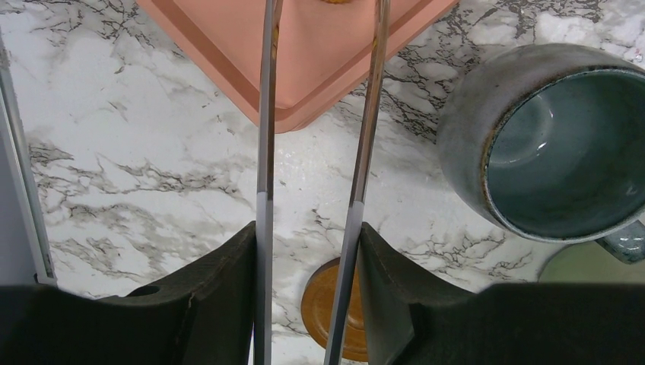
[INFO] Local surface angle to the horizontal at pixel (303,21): 1°
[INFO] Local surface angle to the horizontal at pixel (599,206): 81°
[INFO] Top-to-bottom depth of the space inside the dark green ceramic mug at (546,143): 0.08 m
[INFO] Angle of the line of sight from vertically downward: 22°
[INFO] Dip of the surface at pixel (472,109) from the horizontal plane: 80°
